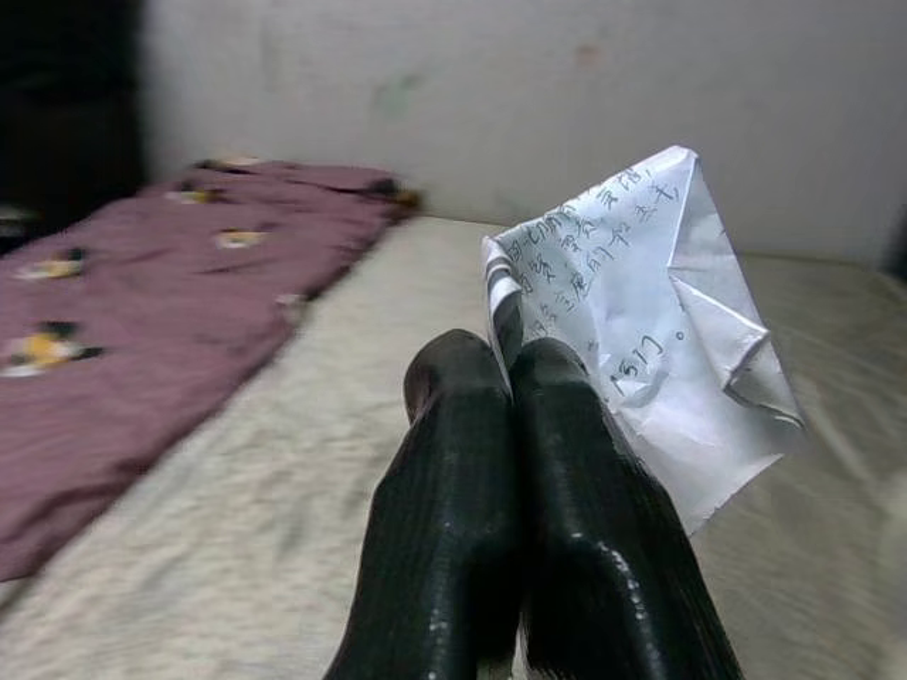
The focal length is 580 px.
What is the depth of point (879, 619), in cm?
51.6
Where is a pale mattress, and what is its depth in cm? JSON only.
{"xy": [255, 524], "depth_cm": 57.2}
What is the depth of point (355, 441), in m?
0.683
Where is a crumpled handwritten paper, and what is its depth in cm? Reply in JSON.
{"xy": [645, 320], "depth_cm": 12.5}
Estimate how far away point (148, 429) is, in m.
0.652
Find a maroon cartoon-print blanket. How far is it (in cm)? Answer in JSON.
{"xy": [128, 305], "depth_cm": 90.0}
